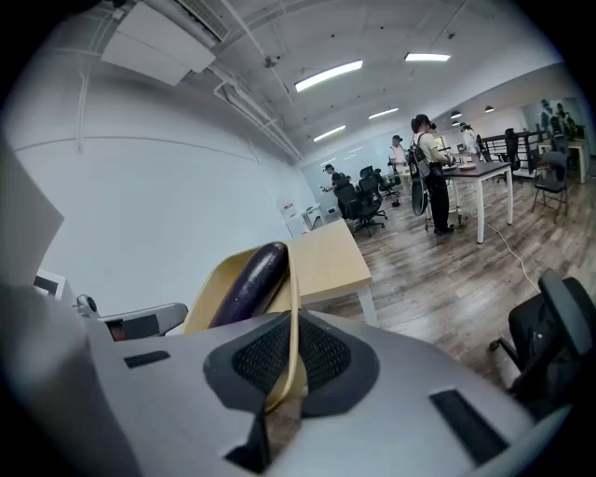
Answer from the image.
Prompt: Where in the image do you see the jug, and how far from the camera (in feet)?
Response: I don't see any jug in this image.

